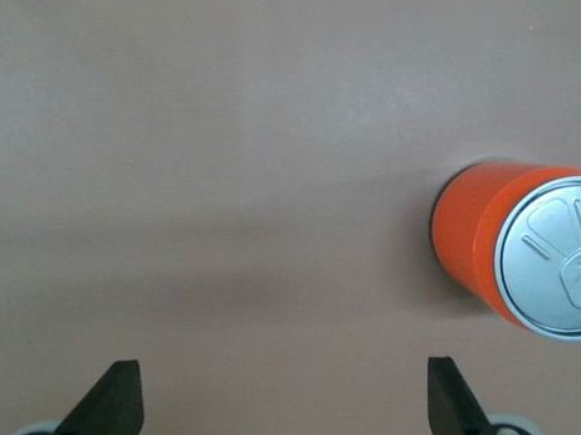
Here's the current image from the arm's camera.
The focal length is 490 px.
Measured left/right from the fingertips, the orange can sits 239 mm to the right.
